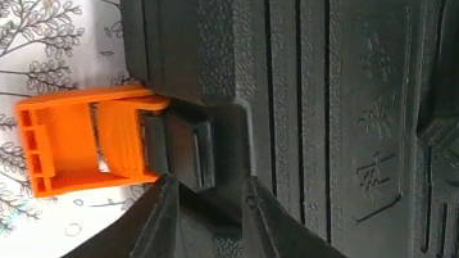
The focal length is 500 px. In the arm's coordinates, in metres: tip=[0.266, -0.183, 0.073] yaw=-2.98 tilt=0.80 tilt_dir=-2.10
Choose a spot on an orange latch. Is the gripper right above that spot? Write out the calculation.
Orange latch: pixel (78, 131)
Going straight down, the gripper lands at: (181, 167)
Error right in the image ≈ -0.022 m
Error up in the image ≈ 0.007 m
Image right, in the arm's axes = (cos(yaw), sin(yaw)) = (cos(-2.98), sin(-2.98)) = (-0.987, -0.161)
Image up, in the arm's axes = (-sin(yaw), cos(yaw)) = (0.161, -0.987)
Move = error right * image right + error up * image up = -0.022 * (-0.987, -0.161) + 0.007 * (0.161, -0.987) = (0.023, -0.003) m
New position = tip + move = (0.266, -0.183) + (0.023, -0.003) = (0.289, -0.186) m
Length of the move = sqrt(0.023^2 + (-0.003)^2) = 0.023 m
Lined up (within 0.02 m)? 0.023 >= 0.02, so no
